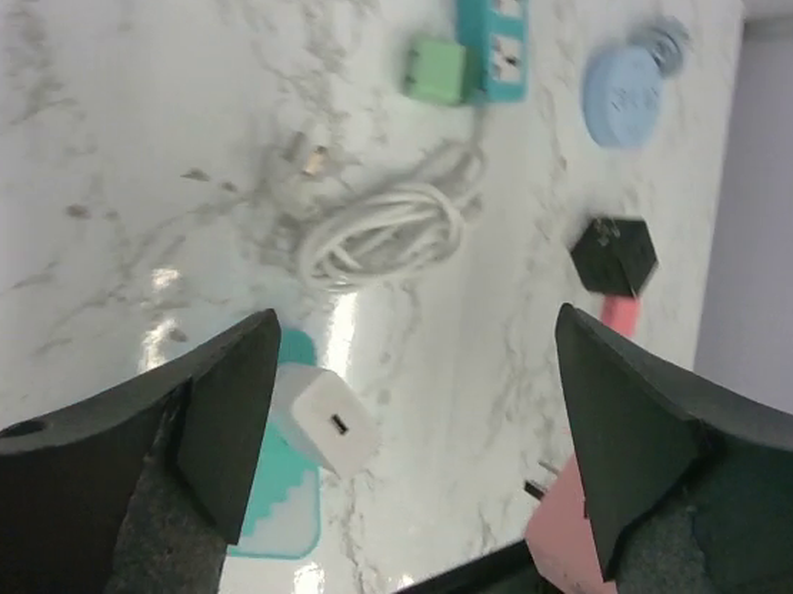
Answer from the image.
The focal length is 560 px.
<question>If a gradient fades the image to black at its bottom edge, which of the green plug or the white USB charger block at 323,421 would be dimmed more?
A. the white USB charger block
B. the green plug</question>
<answer>A</answer>
<question>If the photo were flipped upside down, which of the white USB charger block at 323,421 or the green plug would end up nearer the bottom edge?
A. the green plug
B. the white USB charger block</question>
<answer>A</answer>
